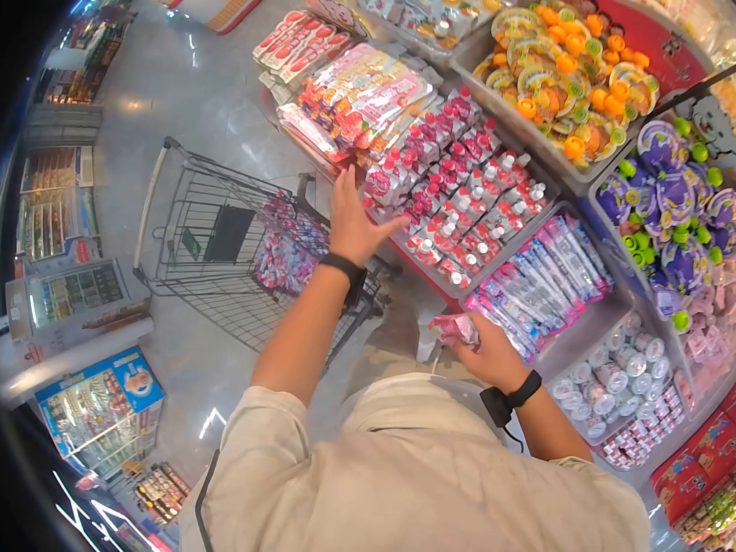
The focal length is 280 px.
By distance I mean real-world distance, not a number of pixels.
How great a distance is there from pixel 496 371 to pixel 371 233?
28.7 centimetres

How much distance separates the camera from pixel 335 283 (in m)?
0.417

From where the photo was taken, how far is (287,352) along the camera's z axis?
355 millimetres

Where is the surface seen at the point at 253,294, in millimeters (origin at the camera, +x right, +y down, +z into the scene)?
(-471, 73, 1090)

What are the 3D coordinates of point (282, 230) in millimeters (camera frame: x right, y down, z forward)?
(-320, -167, 1011)

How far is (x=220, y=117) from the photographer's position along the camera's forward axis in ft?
5.157

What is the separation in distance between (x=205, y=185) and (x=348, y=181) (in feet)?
1.883

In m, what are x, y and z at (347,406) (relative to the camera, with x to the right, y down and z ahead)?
(-0.054, 0.289, 0.583)

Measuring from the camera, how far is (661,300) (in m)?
0.268

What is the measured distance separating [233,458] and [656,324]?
0.799 meters

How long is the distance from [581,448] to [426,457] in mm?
273

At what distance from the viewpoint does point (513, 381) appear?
1.165 feet

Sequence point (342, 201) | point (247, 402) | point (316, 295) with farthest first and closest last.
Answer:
1. point (342, 201)
2. point (316, 295)
3. point (247, 402)

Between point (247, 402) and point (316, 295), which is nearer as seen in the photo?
point (247, 402)

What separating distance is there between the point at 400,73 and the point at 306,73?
0.252 m

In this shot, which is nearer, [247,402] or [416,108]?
[247,402]

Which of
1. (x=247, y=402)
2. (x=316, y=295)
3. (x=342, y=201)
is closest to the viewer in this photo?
(x=247, y=402)

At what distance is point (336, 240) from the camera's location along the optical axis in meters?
0.444

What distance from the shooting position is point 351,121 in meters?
0.487

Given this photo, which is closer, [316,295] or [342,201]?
[316,295]

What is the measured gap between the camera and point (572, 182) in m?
0.425

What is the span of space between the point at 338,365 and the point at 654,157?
1.572 meters

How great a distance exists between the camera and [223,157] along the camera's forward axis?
1.514m
